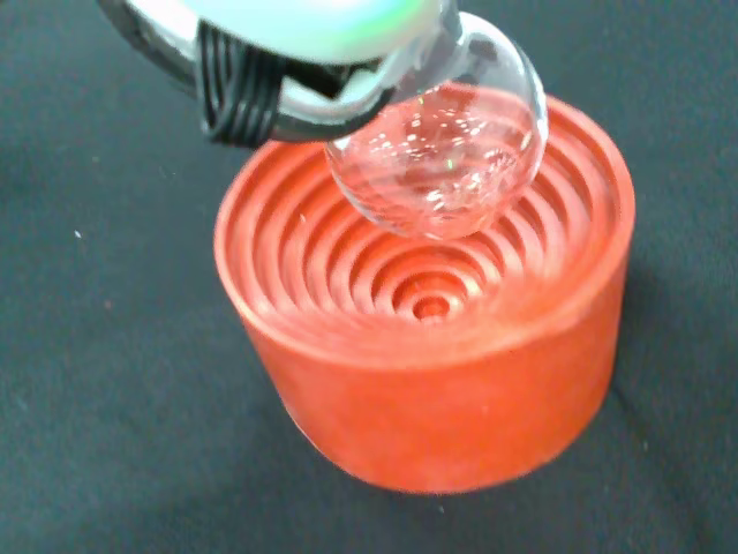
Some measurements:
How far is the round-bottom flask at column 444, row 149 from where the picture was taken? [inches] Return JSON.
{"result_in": 5.8}
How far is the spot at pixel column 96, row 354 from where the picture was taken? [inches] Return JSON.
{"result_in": 8.4}
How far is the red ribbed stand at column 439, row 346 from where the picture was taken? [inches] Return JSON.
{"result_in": 5.4}
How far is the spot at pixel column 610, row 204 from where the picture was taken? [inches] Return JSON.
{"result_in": 6.1}
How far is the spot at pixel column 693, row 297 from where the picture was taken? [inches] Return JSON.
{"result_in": 7.6}
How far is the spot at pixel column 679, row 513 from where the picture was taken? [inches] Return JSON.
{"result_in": 6.1}
